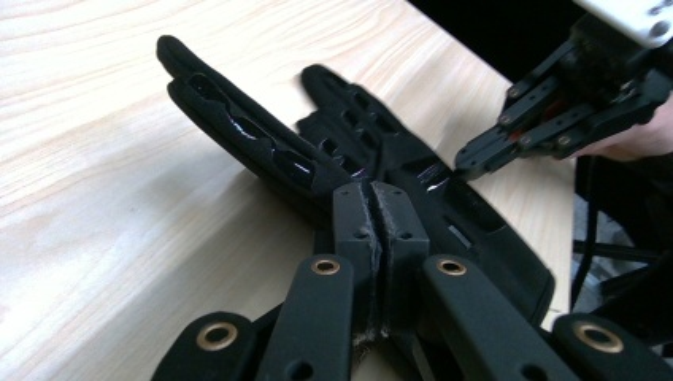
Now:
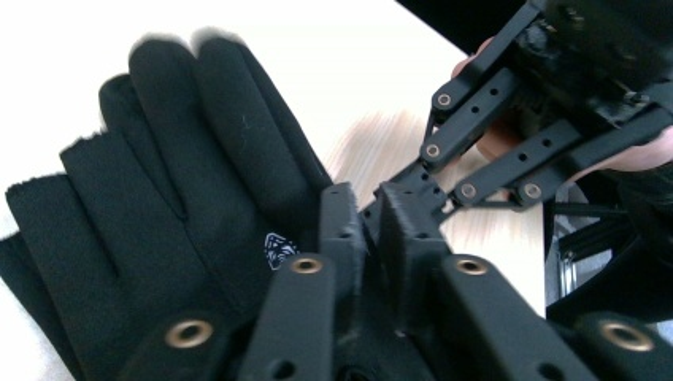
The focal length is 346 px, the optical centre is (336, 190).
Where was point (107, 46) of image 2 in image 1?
[265, 56]
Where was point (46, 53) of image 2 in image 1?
[235, 57]
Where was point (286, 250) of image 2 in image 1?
hidden
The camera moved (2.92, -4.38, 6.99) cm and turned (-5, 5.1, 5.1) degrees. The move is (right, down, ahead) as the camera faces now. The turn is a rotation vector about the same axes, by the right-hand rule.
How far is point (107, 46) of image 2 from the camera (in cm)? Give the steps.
In image 1: (265, 56)
Lens distortion: small
With the camera's turn undone = (265, 56) rotated by (5, -5.1, -5.1) degrees = (215, 25)
Parallax in x = 215 - 107 = 108 px
Pixels from centre = 215 - 336 = -121 px
Depth = (focal length * move right - pixels from centre * move ahead) / parallax = (346 * 2.92 - (-121) * 6.99) / 108 = (1010.32 - (-845.79)) / 108 = 1856.11 / 108 = 17.2 cm
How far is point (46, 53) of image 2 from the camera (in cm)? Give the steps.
In image 1: (235, 57)
Lens distortion: small
With the camera's turn undone = (235, 57) rotated by (5, -5.1, -5.1) degrees = (182, 28)
Parallax in x = 182 - 46 = 136 px
Pixels from centre = 182 - 336 = -154 px
Depth = (focal length * move right - pixels from centre * move ahead) / parallax = (346 * 2.92 - (-154) * 6.99) / 136 = (1010.32 - (-1076.46)) / 136 = 2086.78 / 136 = 15.3 cm
